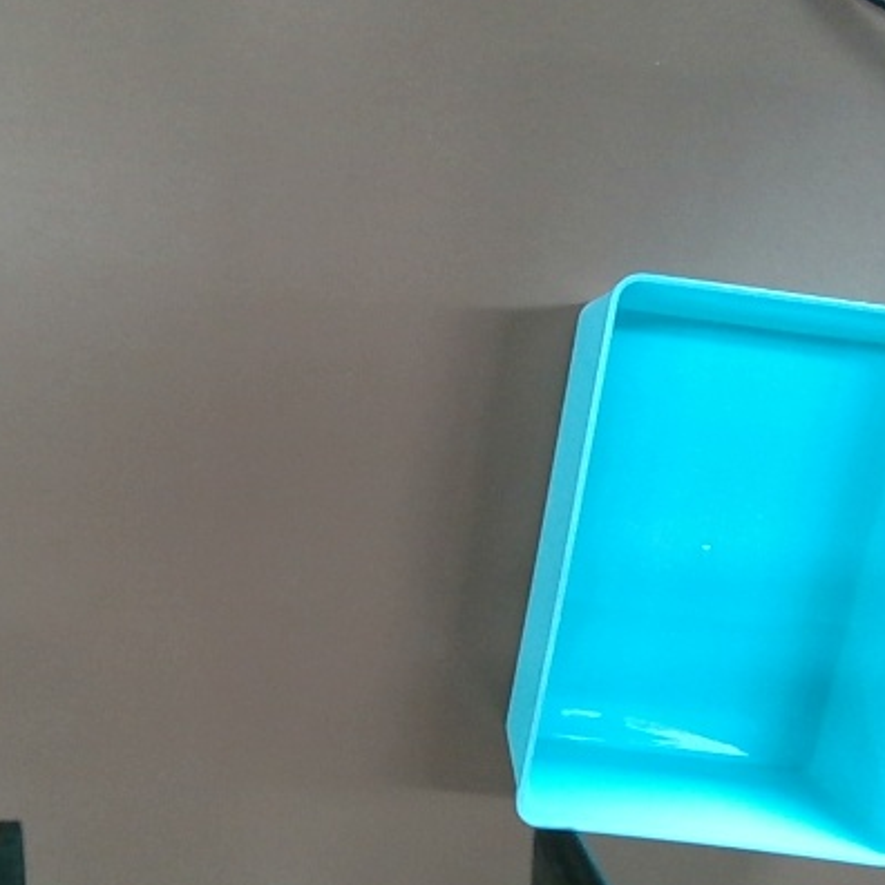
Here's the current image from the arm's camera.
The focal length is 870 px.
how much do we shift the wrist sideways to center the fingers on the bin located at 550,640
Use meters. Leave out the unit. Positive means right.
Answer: 0.131
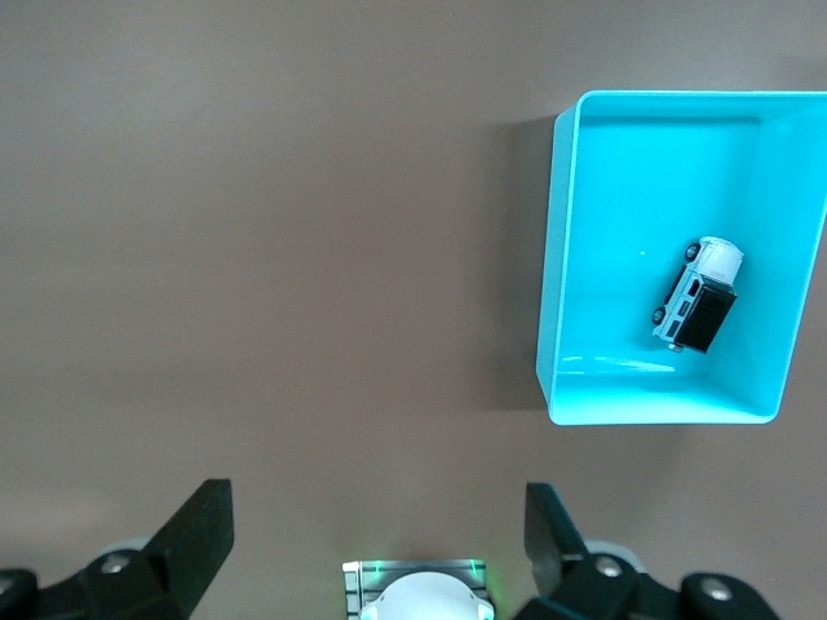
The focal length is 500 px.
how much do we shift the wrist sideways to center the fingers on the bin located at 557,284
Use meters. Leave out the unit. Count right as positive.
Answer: 0.149
